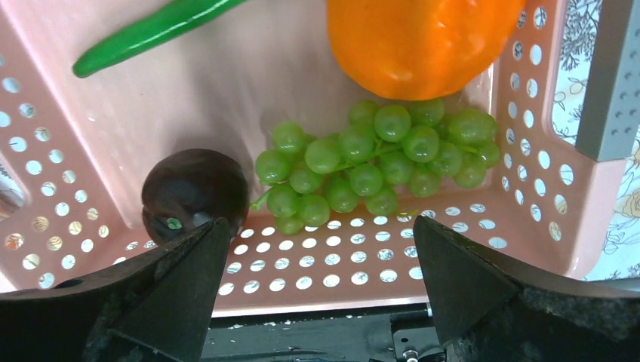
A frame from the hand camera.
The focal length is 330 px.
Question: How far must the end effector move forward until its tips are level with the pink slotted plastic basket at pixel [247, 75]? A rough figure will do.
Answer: about 0.09m

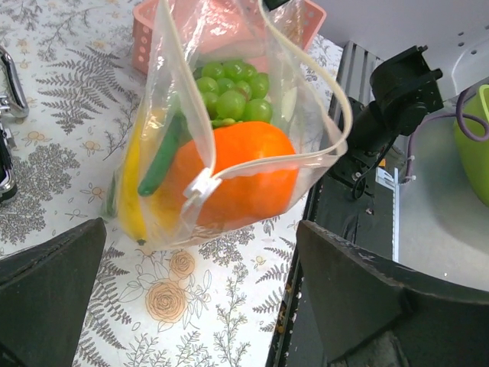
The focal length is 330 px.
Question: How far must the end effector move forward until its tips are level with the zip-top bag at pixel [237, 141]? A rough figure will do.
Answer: about 0.05m

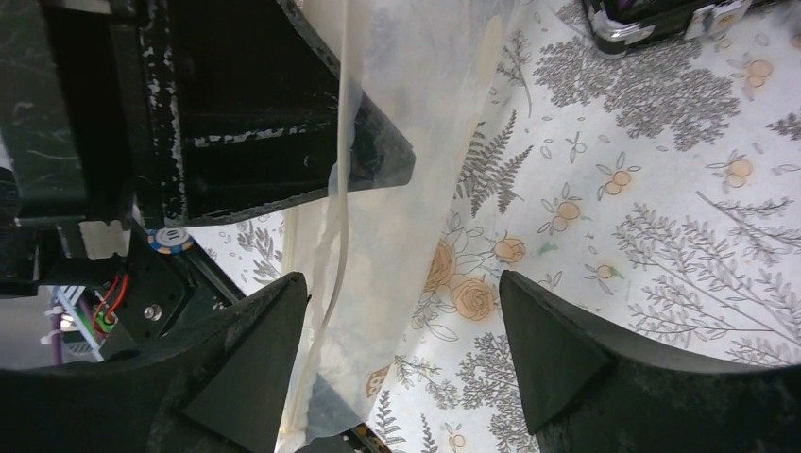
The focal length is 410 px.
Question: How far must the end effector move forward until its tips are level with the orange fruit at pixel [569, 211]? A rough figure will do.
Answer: about 0.09m

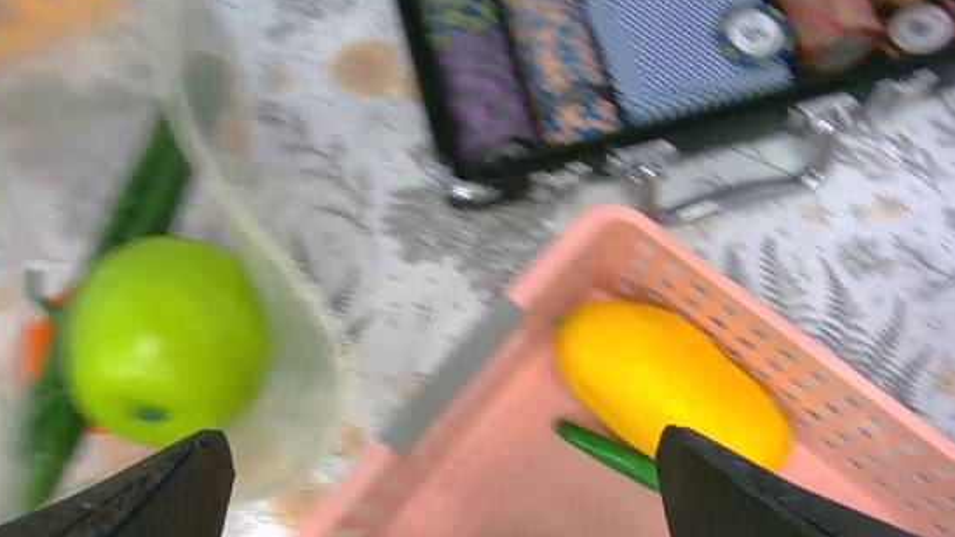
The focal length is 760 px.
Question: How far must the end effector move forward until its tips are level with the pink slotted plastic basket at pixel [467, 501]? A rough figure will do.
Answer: about 0.10m

